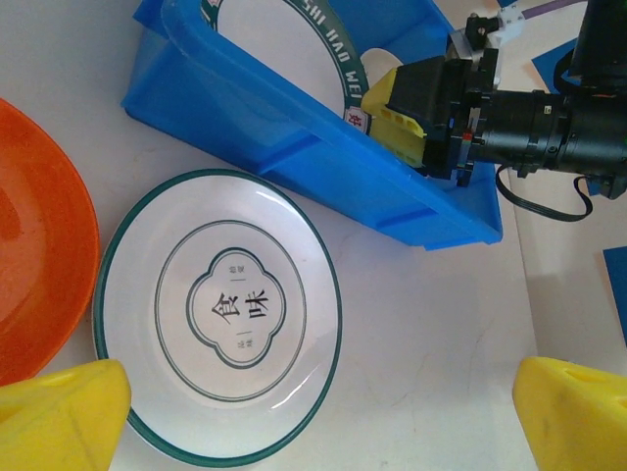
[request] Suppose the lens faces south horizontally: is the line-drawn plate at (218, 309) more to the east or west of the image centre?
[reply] east
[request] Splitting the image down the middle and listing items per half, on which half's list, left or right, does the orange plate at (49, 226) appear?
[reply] left
